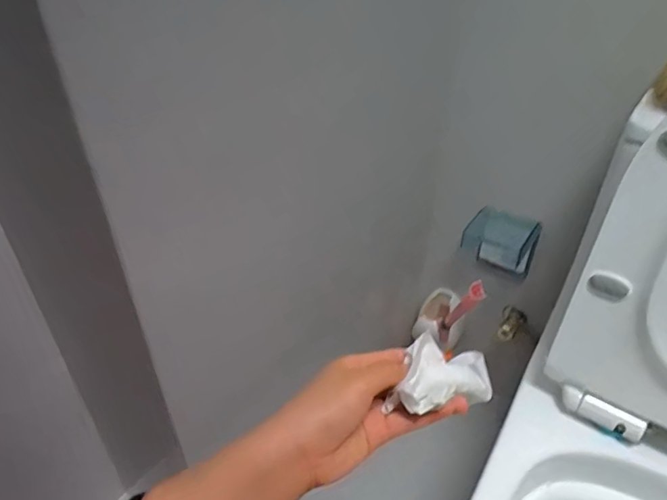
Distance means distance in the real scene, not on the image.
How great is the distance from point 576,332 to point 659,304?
0.089 meters

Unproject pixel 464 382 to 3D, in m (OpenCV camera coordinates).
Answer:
(0.098, 0.099, 0.355)

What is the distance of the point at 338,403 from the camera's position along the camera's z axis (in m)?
0.314

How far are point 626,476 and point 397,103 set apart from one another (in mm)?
491

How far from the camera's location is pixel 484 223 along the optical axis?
0.774 m

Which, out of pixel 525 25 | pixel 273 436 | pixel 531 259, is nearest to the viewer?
pixel 273 436

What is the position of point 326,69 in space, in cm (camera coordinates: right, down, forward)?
(-0.5, -12.8, 33.8)

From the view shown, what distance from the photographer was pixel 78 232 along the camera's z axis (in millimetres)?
566

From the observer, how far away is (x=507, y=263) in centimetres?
87.8

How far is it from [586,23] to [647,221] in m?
0.241

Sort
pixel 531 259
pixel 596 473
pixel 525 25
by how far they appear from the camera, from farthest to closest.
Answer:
pixel 531 259 → pixel 596 473 → pixel 525 25

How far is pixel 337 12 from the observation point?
289 millimetres

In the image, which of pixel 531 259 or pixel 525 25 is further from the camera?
pixel 531 259

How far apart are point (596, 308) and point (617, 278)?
42 mm

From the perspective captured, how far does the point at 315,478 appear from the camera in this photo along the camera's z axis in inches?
11.97

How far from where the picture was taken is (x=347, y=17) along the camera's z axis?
0.304 metres

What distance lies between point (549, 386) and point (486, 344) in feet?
0.964

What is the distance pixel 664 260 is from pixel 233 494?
457 mm

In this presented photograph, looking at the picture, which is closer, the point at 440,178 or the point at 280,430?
the point at 280,430

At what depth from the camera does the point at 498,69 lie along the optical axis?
52.2 centimetres

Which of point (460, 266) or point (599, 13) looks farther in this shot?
point (460, 266)

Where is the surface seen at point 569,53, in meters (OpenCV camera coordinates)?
(0.279, -0.233, 0.563)

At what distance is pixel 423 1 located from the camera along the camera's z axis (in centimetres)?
37.3
